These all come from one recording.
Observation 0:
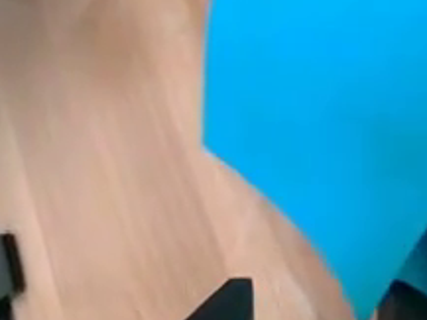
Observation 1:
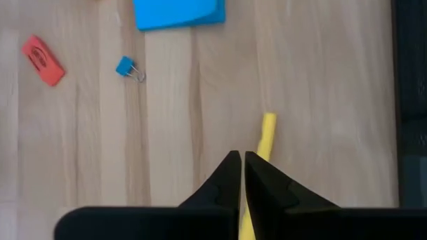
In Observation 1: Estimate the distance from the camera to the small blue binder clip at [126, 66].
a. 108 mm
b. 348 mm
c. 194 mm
c
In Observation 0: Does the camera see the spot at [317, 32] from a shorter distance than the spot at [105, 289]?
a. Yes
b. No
a
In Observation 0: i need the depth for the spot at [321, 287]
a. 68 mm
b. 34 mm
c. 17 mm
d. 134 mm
d
